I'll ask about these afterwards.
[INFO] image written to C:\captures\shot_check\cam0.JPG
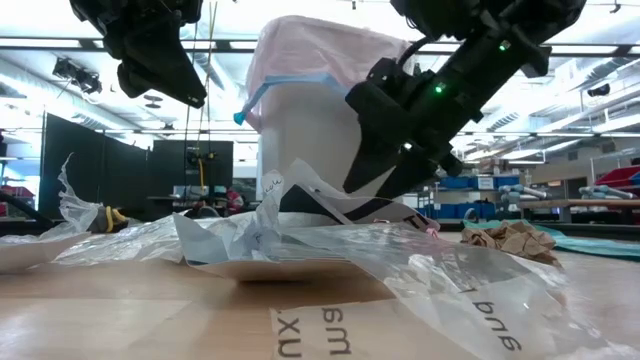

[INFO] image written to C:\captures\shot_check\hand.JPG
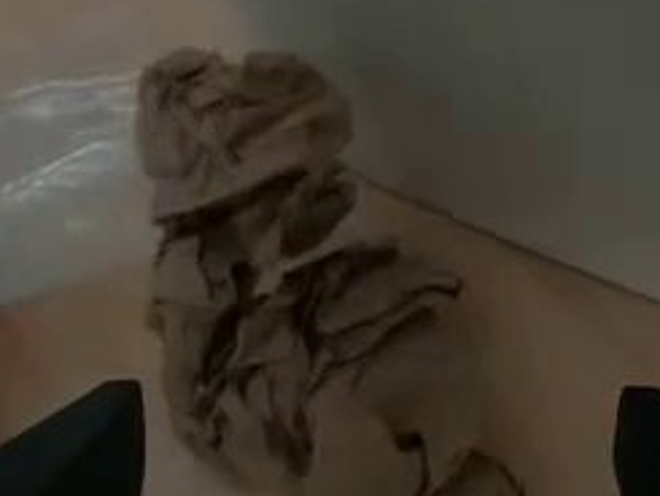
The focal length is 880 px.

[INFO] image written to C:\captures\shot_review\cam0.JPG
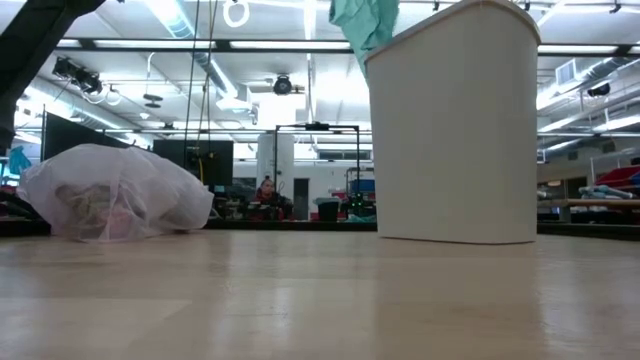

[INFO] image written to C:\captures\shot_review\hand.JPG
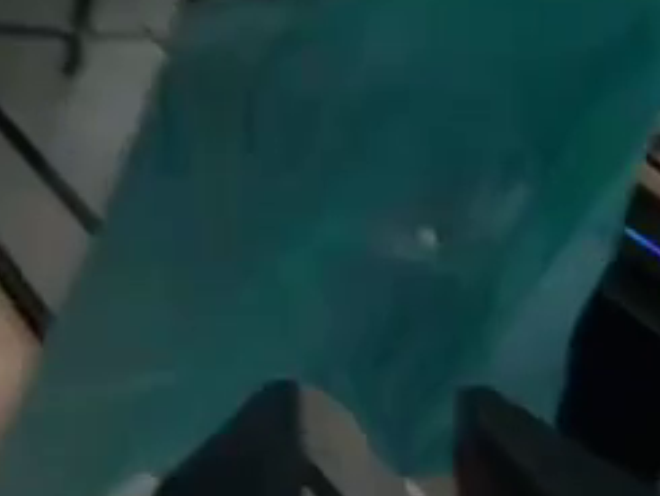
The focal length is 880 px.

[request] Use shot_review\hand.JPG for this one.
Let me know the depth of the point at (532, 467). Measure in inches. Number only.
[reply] 3.1
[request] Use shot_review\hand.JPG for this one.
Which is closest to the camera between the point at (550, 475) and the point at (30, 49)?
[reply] point at (550, 475)
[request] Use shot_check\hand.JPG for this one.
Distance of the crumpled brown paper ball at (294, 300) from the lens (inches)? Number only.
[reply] 5.8
